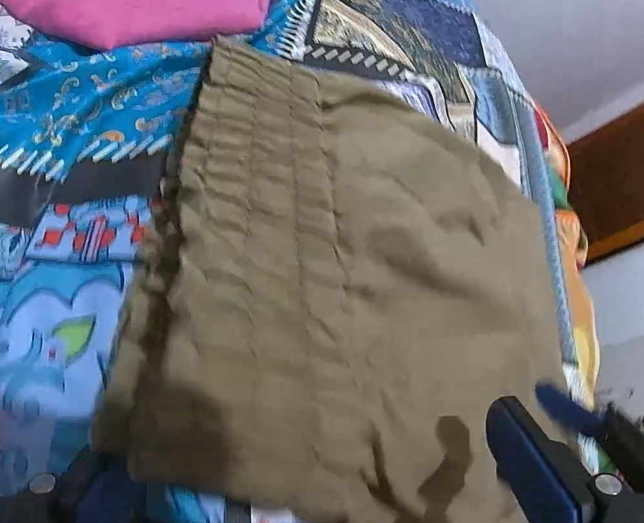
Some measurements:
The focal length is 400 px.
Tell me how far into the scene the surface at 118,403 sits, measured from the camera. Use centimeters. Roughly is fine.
9 centimeters

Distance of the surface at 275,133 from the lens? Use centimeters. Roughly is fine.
15 centimeters

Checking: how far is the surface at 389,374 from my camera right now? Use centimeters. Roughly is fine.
13 centimeters

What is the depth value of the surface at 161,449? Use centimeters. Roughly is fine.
8 centimeters

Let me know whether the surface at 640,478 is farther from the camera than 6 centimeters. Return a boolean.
true

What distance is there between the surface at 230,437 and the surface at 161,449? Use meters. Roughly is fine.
0.02 meters

